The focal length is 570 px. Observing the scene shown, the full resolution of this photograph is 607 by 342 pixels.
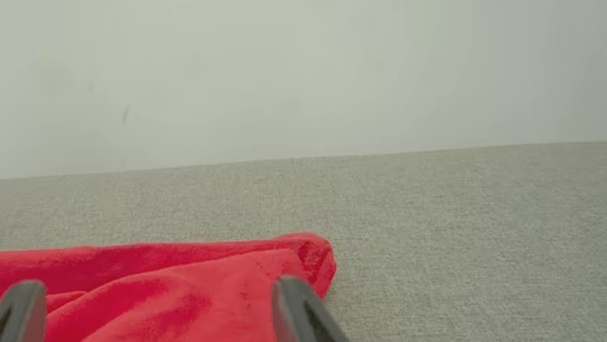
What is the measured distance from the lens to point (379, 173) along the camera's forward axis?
434 millimetres

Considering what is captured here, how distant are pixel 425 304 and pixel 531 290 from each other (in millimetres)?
53

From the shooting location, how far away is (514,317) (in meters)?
0.271

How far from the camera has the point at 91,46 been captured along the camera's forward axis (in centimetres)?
60.8

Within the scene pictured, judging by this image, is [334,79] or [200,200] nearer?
[200,200]

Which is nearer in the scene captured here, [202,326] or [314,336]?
[314,336]

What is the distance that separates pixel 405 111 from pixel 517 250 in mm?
356

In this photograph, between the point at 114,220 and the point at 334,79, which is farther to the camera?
the point at 334,79

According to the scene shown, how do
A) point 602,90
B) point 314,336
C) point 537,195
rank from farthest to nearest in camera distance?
point 602,90 > point 537,195 > point 314,336

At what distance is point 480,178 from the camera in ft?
1.387

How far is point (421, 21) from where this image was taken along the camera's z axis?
2.090ft

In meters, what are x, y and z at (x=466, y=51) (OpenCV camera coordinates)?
(0.161, -0.117, 0.651)

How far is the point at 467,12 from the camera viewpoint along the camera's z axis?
0.638m

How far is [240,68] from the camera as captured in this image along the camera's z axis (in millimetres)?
633

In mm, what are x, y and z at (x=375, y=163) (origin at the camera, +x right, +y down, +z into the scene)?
(53, -4, 456)

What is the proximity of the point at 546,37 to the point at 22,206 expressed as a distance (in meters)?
0.537

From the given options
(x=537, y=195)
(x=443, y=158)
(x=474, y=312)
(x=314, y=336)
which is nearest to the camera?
(x=314, y=336)

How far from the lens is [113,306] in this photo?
0.199 metres

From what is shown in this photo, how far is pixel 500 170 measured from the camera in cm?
44.1

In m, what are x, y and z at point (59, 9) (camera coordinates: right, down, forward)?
(-0.255, -0.172, 0.592)

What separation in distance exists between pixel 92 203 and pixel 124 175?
0.209ft

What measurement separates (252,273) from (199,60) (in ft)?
1.451

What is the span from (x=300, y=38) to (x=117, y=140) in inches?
9.01
